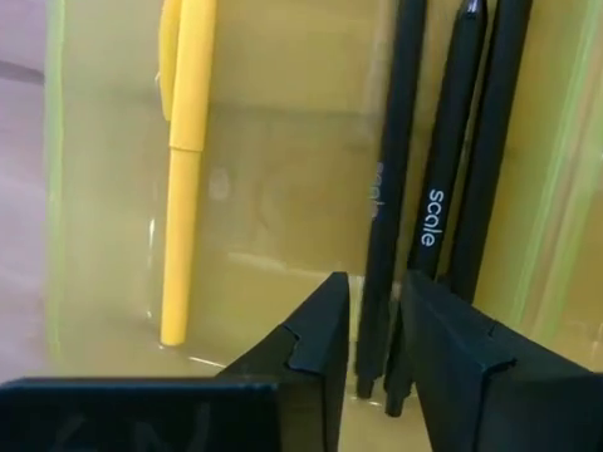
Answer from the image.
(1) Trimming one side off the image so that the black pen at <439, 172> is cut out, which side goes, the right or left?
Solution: right
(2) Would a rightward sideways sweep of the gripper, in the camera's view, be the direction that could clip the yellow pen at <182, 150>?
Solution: no
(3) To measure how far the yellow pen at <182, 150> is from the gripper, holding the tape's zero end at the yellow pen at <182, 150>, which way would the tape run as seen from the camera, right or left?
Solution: right
